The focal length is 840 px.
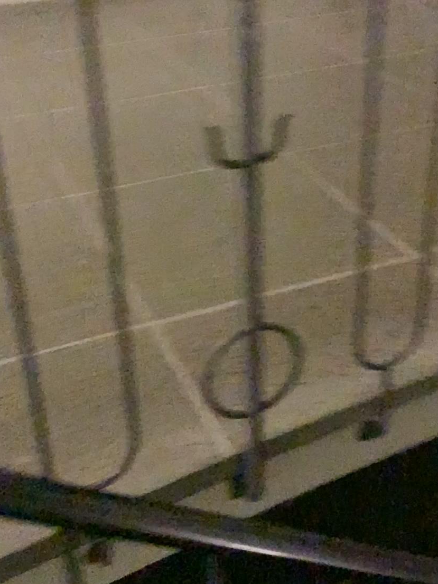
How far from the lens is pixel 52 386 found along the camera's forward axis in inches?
63.9

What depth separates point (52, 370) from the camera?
1.66m

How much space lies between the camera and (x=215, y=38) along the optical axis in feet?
11.4

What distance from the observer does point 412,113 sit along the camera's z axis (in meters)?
2.80

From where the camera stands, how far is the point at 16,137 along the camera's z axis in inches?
107
